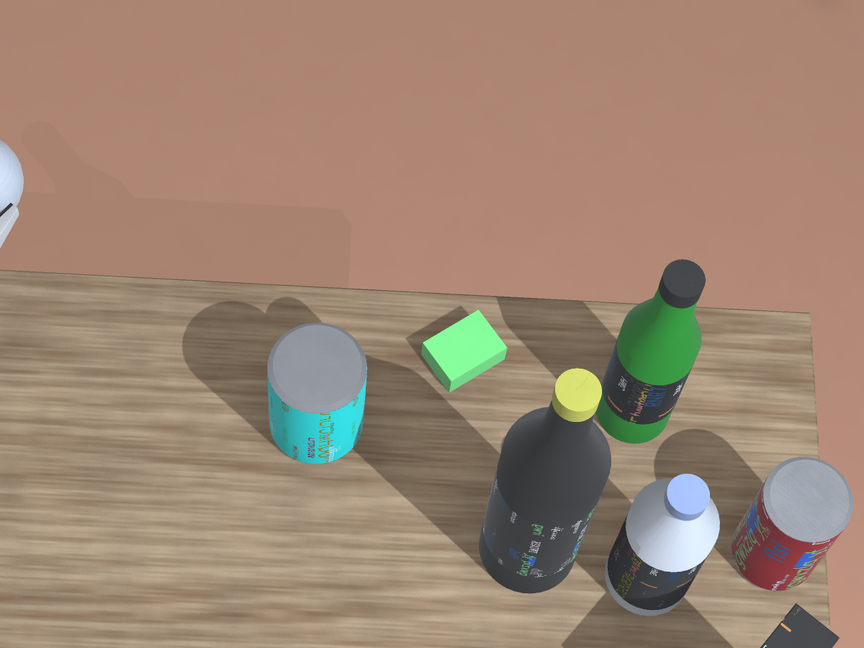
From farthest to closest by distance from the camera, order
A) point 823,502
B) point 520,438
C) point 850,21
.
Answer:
point 850,21, point 823,502, point 520,438

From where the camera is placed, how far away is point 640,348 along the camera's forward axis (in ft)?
4.591

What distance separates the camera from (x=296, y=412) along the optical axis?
1.417m

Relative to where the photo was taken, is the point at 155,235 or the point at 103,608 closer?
the point at 103,608

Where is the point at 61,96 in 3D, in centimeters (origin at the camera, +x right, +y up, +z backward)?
(-52.8, 32.5, -273.8)

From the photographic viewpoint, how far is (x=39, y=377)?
152.3cm

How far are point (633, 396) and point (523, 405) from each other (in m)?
0.118

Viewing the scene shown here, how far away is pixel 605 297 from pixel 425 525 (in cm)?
120.3

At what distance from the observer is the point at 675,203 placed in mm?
2725

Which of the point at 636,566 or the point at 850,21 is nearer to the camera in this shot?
the point at 636,566

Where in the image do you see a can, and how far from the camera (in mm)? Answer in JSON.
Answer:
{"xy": [791, 523], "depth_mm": 1379}

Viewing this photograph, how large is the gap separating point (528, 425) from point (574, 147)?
4.919ft

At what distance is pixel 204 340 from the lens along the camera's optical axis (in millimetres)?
1546

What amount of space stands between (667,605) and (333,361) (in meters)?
0.313

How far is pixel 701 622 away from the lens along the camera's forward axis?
1470 mm

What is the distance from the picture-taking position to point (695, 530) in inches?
52.90

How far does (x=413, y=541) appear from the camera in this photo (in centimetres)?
148.4

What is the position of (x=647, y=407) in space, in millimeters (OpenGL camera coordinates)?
(165, -64, -1465)
